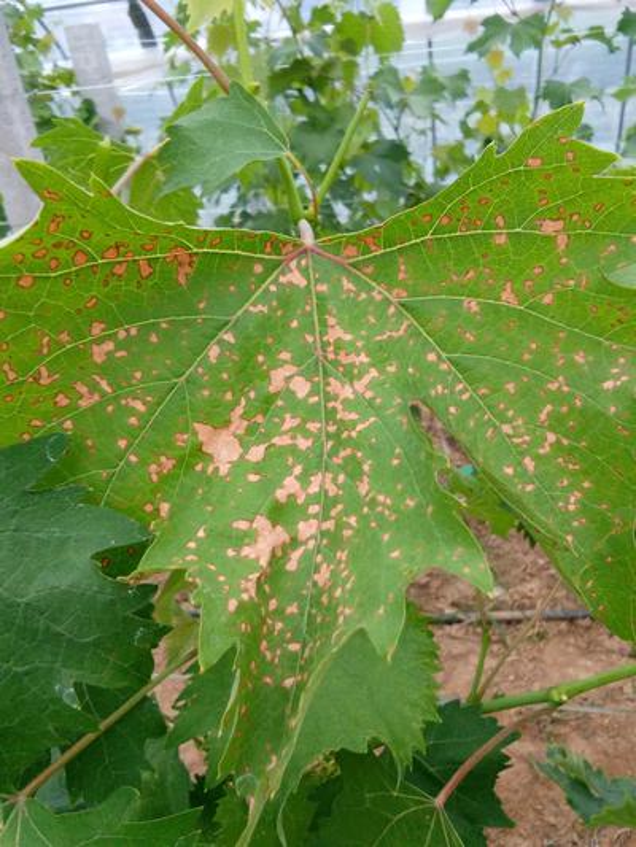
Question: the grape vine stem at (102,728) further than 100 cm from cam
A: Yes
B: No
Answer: B

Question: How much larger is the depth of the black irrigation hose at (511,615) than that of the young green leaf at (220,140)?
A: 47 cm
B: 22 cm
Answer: A

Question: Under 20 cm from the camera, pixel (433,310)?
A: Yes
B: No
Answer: B

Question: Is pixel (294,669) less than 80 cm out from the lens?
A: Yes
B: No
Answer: A

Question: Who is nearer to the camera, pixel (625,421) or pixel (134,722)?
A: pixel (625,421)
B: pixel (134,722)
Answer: A

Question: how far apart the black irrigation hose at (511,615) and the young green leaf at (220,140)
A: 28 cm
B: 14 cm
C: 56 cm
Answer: C

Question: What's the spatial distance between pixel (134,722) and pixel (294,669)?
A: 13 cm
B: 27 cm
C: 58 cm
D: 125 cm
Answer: A

